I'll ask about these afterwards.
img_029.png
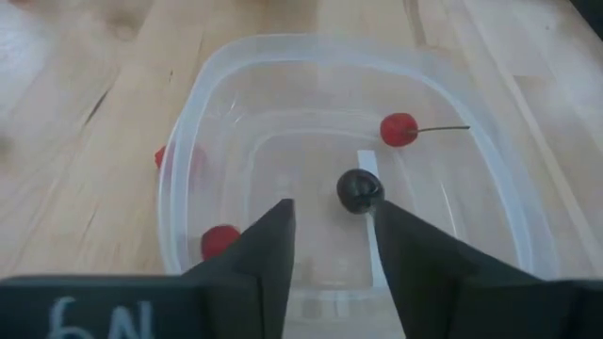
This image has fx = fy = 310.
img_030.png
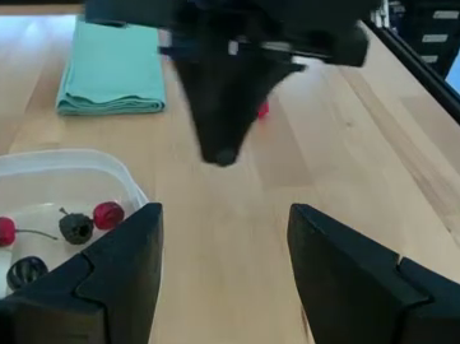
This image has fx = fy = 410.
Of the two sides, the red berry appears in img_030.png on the left.
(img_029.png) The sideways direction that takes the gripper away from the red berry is left.
